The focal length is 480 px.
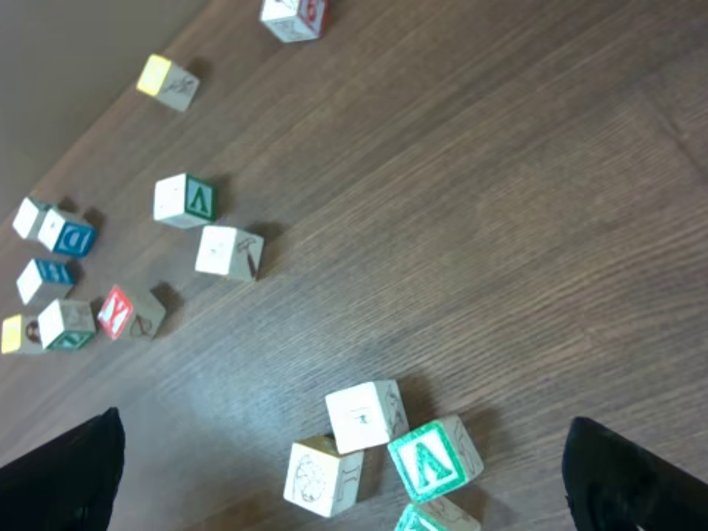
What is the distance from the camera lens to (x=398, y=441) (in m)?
0.225

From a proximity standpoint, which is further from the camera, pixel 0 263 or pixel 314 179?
pixel 0 263

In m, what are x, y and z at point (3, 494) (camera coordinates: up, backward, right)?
(-0.031, -0.062, -0.047)

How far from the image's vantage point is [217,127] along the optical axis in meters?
0.367

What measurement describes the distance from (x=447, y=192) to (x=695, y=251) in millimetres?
118

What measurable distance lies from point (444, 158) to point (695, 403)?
0.540 ft

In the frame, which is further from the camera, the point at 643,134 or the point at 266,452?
the point at 266,452

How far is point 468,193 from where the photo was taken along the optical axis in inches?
10.29

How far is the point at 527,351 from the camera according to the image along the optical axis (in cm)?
23.3

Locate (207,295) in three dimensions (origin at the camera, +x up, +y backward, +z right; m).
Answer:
(-0.022, -0.341, -0.105)

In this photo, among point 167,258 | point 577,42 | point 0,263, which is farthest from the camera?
point 0,263

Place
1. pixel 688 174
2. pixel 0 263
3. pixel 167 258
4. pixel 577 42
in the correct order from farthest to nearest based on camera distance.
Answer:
pixel 0 263
pixel 167 258
pixel 577 42
pixel 688 174

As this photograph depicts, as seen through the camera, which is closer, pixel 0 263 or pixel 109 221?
pixel 109 221

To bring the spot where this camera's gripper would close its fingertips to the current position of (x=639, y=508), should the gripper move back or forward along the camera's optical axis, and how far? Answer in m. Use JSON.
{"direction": "back", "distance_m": 0.022}

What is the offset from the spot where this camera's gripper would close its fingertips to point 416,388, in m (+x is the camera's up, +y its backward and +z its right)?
(-0.031, -0.162, 0.036)

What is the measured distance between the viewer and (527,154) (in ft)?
0.819

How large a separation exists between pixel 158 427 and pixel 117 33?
0.322 m

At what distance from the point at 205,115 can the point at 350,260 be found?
0.606 feet

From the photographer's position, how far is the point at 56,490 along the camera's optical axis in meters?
0.073

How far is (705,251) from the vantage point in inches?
8.13

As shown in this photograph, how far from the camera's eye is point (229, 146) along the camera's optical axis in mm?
357

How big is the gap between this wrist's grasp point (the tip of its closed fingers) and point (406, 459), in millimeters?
142

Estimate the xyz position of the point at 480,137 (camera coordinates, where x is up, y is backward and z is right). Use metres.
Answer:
(0.070, -0.264, 0.069)

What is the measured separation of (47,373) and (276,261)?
0.266m

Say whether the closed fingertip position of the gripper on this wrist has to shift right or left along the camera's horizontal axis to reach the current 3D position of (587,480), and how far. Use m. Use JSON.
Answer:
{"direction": "right", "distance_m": 0.045}

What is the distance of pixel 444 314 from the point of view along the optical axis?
0.256 meters

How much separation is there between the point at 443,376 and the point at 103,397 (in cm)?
28.1
